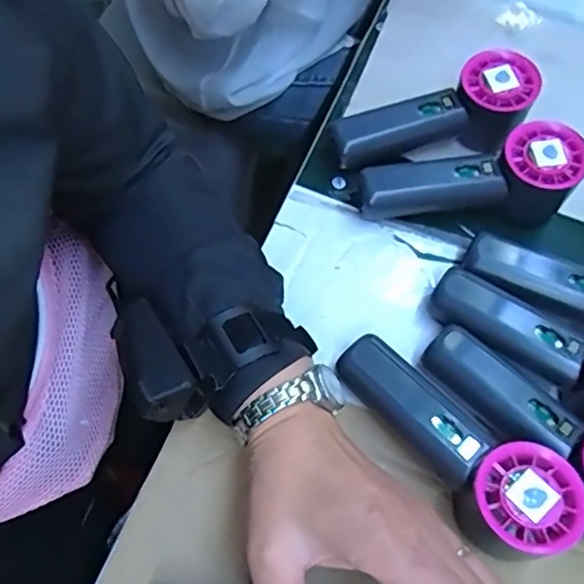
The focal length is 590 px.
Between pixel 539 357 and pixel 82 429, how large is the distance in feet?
1.02

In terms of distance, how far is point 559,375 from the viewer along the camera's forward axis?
378 millimetres

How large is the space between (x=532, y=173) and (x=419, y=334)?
135 millimetres

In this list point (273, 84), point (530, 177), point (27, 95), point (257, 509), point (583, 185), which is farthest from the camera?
point (273, 84)

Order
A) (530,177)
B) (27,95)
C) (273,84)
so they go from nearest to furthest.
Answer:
(27,95), (530,177), (273,84)

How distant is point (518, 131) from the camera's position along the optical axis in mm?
436

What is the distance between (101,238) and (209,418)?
0.13 meters

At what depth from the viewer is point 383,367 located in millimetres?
365

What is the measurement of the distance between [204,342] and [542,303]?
22.3 centimetres

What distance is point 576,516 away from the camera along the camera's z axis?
12.37 inches

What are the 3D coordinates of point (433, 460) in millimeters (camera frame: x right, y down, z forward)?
(83, 99, 348)

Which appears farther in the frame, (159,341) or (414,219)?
(414,219)

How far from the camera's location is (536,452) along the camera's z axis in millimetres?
331

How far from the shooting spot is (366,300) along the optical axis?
41.5 cm

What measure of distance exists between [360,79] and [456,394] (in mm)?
274

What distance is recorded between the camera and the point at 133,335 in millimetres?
334

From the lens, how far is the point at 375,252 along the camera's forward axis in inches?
16.91

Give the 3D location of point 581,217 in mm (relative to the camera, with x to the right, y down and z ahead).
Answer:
(222, -57, 468)

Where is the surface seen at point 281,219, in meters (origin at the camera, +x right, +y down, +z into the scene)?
(-0.008, -0.053, 0.437)

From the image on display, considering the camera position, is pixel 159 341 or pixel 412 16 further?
pixel 412 16

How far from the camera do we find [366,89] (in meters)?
0.50

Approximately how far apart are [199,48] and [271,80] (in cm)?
9.2

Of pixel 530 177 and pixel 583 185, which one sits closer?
pixel 530 177
